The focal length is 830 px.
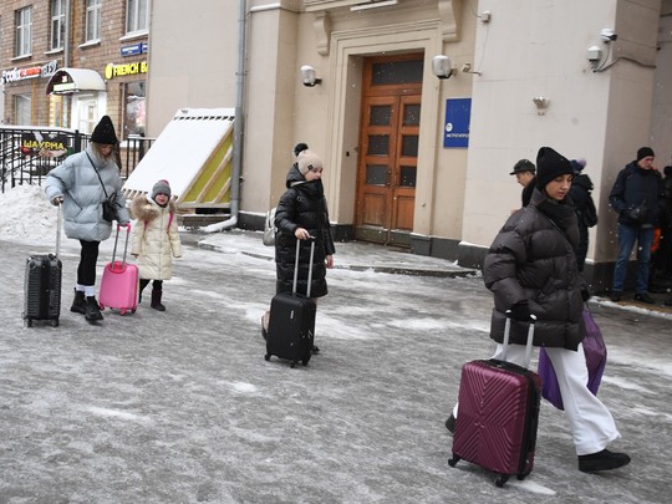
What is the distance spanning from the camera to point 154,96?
65.0 feet

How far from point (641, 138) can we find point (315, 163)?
268 inches

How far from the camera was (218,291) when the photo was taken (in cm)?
1008

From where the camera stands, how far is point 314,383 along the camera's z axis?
20.6ft

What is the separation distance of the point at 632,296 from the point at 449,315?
350 centimetres

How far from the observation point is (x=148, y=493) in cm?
398

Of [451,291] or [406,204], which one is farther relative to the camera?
[406,204]

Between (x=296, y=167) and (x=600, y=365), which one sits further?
(x=296, y=167)

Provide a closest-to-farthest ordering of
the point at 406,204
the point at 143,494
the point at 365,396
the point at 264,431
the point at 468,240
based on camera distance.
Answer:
1. the point at 143,494
2. the point at 264,431
3. the point at 365,396
4. the point at 468,240
5. the point at 406,204

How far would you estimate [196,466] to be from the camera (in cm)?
438

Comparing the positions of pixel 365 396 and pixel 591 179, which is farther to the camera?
pixel 591 179

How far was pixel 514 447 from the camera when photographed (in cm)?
444

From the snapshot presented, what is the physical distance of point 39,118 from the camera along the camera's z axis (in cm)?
3035

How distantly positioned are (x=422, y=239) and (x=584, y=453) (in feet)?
32.6

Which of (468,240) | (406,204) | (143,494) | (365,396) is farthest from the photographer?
(406,204)

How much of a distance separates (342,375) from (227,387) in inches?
43.7

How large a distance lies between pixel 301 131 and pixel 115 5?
11.3m

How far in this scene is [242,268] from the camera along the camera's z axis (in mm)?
12431

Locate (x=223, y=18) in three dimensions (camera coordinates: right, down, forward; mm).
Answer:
(-2431, -5052, 17904)

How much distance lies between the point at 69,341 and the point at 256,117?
35.8 ft

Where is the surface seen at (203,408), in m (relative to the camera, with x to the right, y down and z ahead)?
(-0.86, 1.02, 5.37)

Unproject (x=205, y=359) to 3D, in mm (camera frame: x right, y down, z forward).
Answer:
(-1054, 868, 6719)

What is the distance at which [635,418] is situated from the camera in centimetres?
615
